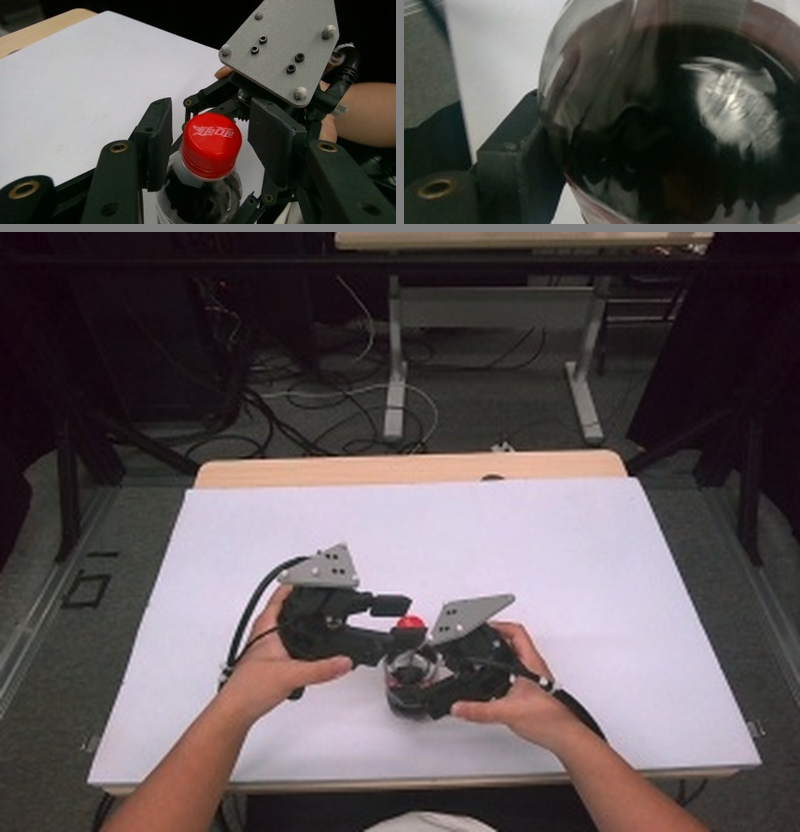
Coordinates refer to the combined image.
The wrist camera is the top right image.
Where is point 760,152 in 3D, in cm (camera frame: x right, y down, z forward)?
(2.7, 0.7, 6.3)

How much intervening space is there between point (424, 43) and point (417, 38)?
1.23 inches

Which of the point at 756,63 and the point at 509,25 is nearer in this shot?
the point at 756,63

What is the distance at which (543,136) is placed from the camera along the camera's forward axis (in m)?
0.083

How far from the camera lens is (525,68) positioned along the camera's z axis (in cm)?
24.5

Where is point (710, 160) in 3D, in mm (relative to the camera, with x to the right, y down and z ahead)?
(18, 8, 63)

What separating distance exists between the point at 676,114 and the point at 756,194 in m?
0.020

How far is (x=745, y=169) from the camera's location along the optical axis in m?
0.063

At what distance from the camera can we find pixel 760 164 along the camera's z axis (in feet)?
0.207

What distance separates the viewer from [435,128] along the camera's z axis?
1.022ft

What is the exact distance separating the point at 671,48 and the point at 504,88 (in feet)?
0.620

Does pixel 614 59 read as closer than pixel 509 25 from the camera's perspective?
Yes

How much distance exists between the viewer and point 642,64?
2.57 inches

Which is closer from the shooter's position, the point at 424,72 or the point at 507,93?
the point at 507,93

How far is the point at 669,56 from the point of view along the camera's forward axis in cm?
6.4

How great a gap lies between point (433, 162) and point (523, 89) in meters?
0.104

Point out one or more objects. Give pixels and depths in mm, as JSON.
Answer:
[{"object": "bottle", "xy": [701, 130], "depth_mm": 63}]

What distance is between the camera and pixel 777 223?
6.9 centimetres
